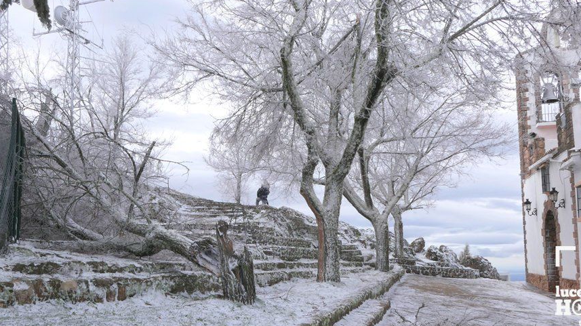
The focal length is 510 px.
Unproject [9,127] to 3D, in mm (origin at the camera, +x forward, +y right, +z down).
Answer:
(6950, -3786, -478)

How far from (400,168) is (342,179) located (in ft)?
33.8

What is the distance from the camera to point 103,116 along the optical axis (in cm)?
1924

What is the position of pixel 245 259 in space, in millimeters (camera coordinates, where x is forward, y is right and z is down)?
(5695, -499, 1076)

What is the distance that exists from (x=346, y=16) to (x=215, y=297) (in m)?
6.08

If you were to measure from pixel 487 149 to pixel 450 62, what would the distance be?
9.55 meters

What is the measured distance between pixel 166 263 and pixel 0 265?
2.23 meters

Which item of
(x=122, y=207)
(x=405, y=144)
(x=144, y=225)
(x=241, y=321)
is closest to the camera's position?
(x=241, y=321)

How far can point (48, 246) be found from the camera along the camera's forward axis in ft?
22.3

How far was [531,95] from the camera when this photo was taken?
19.7 metres

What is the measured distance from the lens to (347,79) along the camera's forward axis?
32.6ft

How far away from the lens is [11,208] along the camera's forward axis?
241 inches

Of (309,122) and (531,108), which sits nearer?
(309,122)

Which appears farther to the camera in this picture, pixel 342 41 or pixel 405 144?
pixel 405 144

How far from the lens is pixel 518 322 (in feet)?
27.5

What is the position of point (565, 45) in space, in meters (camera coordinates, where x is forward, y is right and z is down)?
(9.27, 5.15, -2.21)

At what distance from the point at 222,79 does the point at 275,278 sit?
464 cm

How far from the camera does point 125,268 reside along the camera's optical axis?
234 inches

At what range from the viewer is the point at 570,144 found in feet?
44.9

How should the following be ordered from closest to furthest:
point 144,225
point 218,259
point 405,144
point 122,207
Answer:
1. point 218,259
2. point 144,225
3. point 122,207
4. point 405,144

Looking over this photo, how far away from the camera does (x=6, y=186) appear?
5.64m

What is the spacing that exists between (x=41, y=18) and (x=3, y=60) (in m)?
8.21

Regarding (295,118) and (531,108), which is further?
(531,108)
